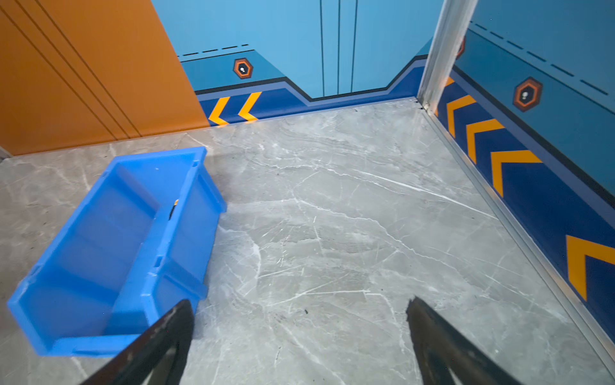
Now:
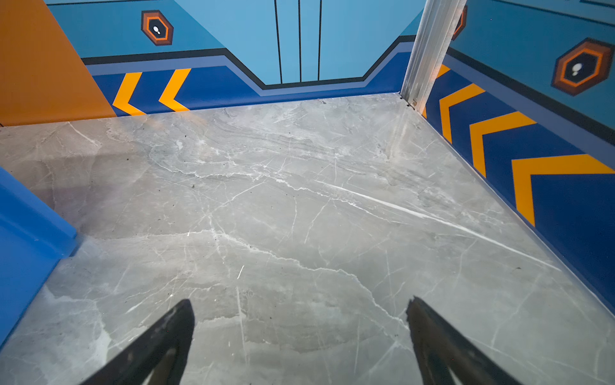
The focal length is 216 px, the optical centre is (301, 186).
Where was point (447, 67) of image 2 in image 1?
[452, 80]
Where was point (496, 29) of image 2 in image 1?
[483, 58]
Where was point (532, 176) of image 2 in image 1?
[502, 163]
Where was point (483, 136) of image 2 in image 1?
[475, 133]
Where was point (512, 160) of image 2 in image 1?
[490, 152]
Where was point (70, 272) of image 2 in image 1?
[227, 219]
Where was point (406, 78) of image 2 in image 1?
[422, 85]
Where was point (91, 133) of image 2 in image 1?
[203, 140]
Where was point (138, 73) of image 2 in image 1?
[227, 97]
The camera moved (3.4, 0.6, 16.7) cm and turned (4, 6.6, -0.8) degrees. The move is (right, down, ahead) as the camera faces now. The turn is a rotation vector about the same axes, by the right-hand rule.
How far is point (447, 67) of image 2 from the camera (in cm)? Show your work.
In image 1: (452, 80)
Lens distortion: small, but non-square pixels can throw off triangulation
Estimated depth ≈ 37.4 cm
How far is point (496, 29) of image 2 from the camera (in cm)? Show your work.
In image 1: (483, 58)
Lens distortion: small, but non-square pixels can throw off triangulation
Estimated depth ≈ 28.6 cm
